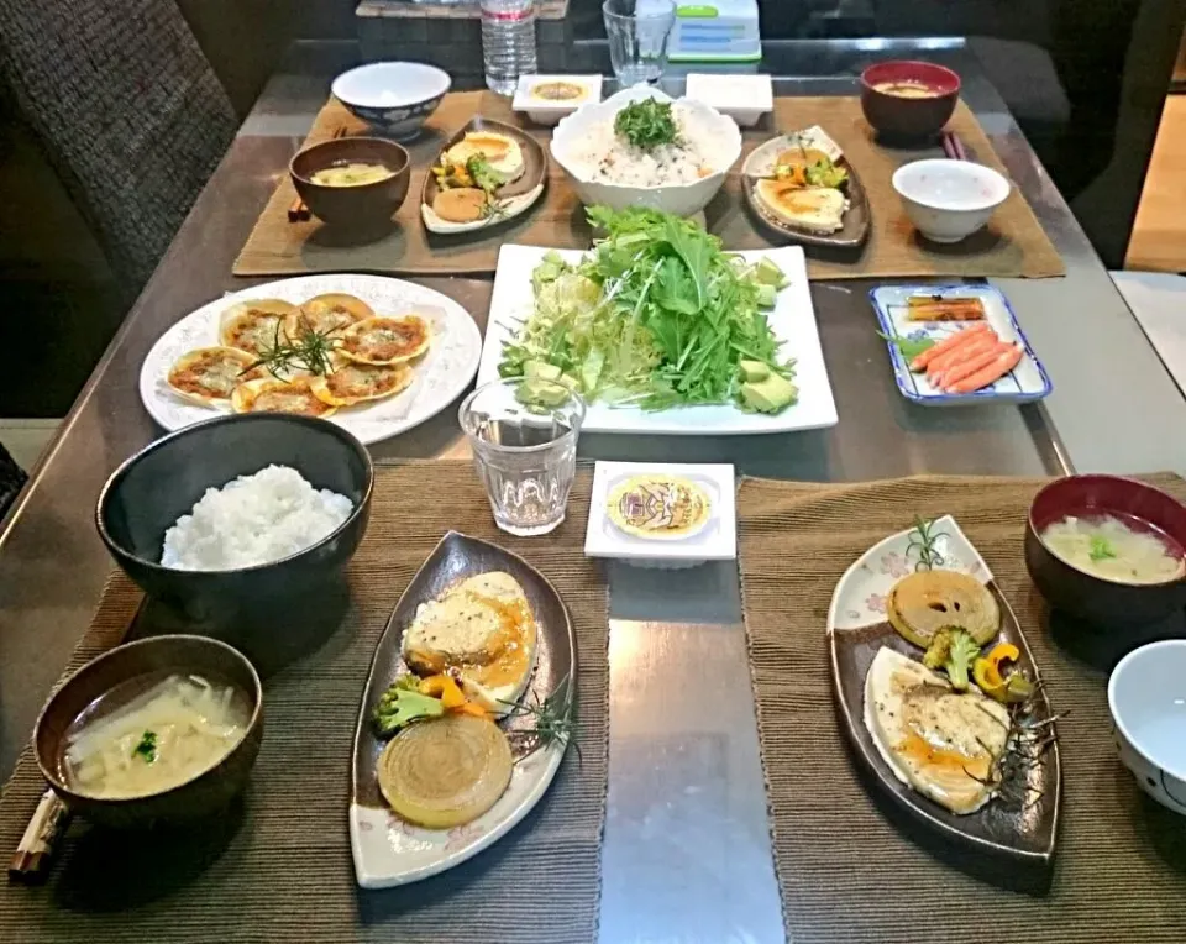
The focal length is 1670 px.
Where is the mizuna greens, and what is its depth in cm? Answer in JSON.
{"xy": [655, 320], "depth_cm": 124.2}
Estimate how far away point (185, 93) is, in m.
1.755
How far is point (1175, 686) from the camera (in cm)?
98.9
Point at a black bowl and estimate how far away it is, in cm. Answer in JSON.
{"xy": [214, 467], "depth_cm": 111.1}
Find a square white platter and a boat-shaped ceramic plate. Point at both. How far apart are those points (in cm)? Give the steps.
Square white platter: pixel (683, 418), depth ≈ 120.1 cm
Boat-shaped ceramic plate: pixel (530, 774), depth ≈ 96.9 cm
Difference across the image ≈ 23.7 cm
Depth difference = 120.1 − 96.9 = 23.2 cm
Total distance = √(difference across the image² + depth difference²) = √(23.7² + 23.2²) = 33.2 cm
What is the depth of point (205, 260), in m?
1.420
